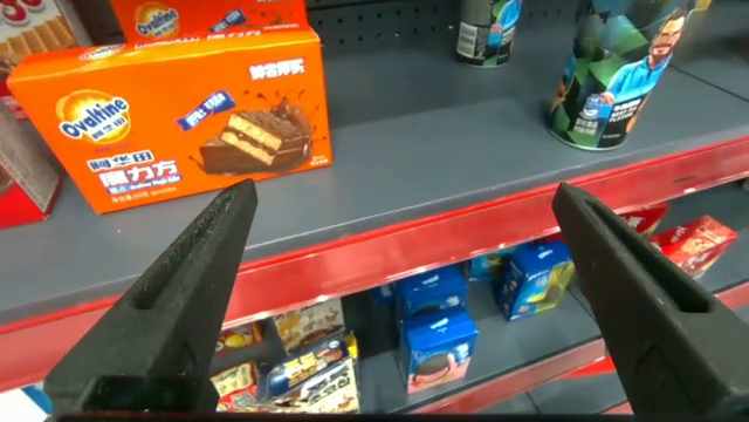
Can you tell whether the orange cake box is broader than 6.9 inches? Answer yes or no.
Answer:
no
